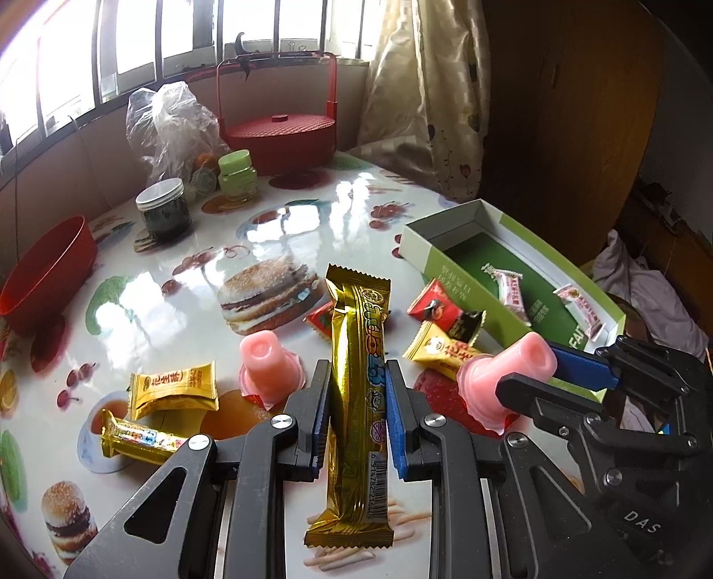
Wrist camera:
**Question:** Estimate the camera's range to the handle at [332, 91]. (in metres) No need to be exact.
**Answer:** 0.43 metres.

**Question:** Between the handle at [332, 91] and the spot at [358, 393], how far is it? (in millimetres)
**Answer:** 559 millimetres.

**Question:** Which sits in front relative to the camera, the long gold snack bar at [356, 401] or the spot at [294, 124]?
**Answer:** The long gold snack bar at [356, 401].

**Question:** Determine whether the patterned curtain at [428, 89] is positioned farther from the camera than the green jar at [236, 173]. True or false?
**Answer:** True.

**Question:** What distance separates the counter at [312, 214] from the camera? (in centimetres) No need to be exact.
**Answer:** 33 centimetres.

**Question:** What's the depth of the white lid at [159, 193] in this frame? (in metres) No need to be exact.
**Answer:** 0.26 metres.

